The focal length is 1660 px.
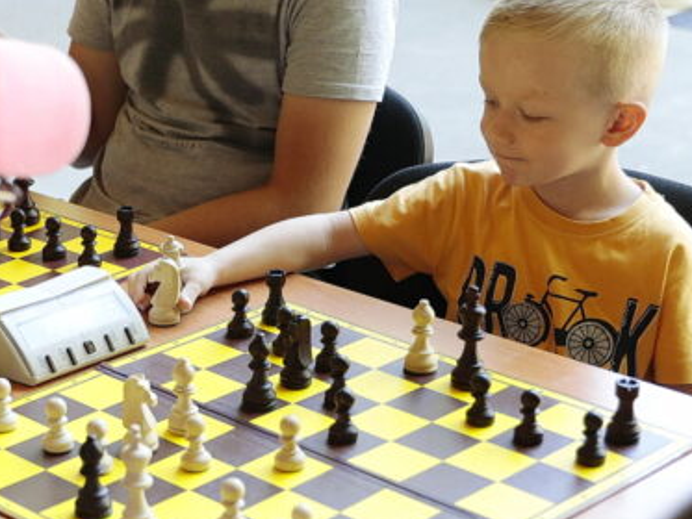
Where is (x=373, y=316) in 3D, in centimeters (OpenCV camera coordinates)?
(3, 7, 195)

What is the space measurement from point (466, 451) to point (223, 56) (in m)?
1.03

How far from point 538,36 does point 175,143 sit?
700mm

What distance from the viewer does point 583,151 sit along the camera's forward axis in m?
2.10

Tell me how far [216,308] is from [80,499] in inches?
21.5

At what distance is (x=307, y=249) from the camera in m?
2.17

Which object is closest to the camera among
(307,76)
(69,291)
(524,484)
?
(524,484)

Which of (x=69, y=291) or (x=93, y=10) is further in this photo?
(x=93, y=10)

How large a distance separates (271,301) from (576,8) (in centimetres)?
53

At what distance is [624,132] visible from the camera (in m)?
2.11

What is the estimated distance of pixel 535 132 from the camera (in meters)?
2.08

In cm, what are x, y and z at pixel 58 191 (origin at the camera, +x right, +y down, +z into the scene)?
(-79, -19, 454)

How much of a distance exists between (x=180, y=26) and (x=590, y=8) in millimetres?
702

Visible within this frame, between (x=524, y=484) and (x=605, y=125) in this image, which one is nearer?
(x=524, y=484)

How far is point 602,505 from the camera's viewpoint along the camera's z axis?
152 centimetres

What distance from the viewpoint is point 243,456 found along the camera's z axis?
159cm

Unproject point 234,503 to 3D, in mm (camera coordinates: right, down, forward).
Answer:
(-95, 209, 1424)

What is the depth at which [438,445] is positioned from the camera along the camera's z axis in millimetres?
1621

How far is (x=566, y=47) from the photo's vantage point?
2.05 m

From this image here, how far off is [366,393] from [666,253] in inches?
20.1

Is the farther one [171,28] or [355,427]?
[171,28]

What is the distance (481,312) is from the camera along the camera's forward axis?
1.80 m

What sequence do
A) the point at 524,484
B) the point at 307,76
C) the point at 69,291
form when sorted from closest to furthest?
1. the point at 524,484
2. the point at 69,291
3. the point at 307,76
